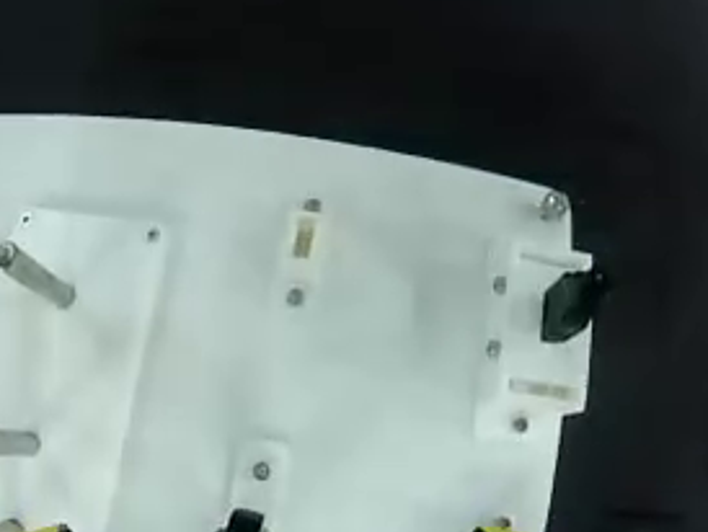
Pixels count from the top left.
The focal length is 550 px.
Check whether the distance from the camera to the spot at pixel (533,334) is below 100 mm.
no
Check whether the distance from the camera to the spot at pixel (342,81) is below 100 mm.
no
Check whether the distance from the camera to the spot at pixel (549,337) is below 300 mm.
yes
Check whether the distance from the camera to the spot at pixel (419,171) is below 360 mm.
yes
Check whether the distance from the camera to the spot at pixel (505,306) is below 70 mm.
no
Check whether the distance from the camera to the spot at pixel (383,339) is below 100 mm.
no
